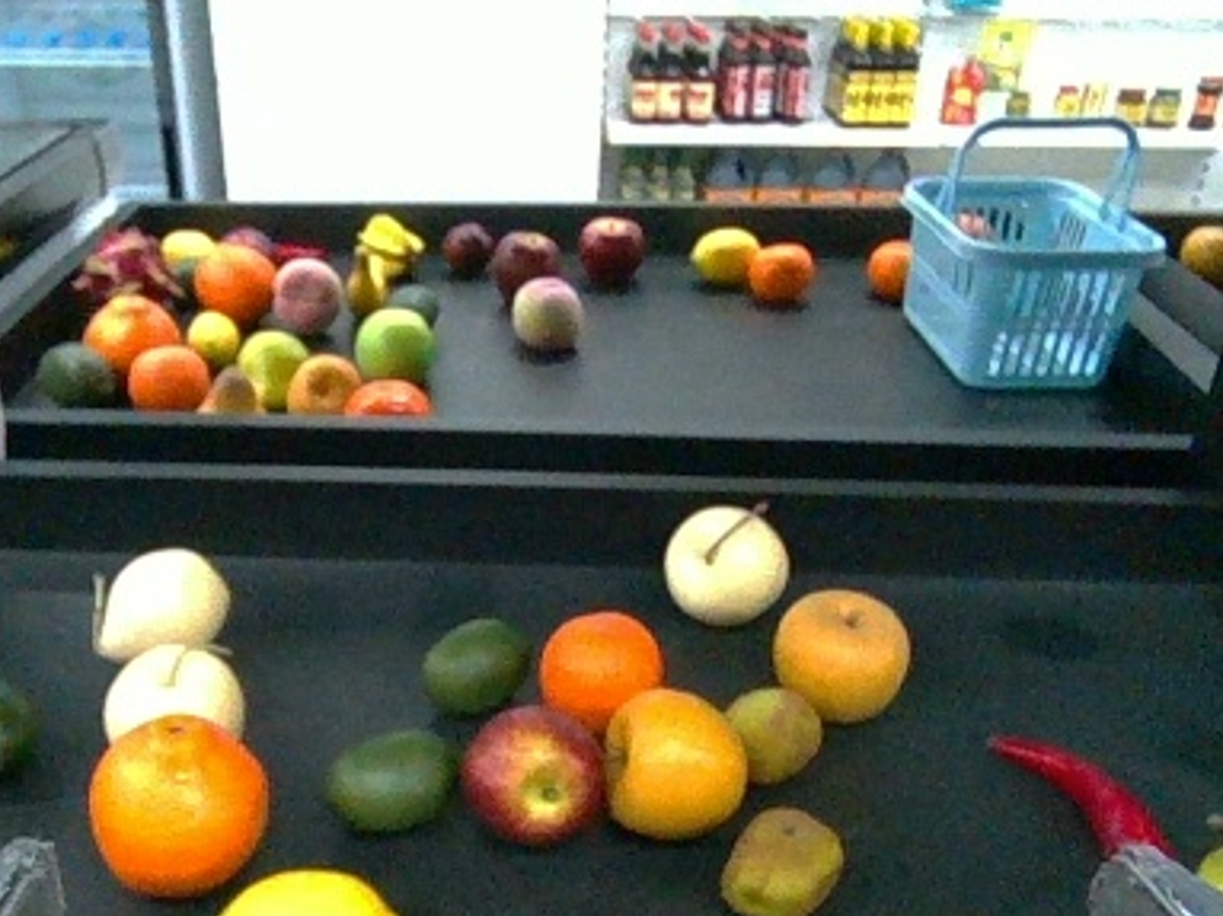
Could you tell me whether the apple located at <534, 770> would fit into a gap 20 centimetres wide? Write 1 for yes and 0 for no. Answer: 1
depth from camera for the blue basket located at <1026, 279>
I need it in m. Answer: 1.383 metres
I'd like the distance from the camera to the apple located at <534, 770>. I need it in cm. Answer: 71.9 centimetres
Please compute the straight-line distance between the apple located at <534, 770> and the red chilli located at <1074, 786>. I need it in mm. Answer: 335 millimetres
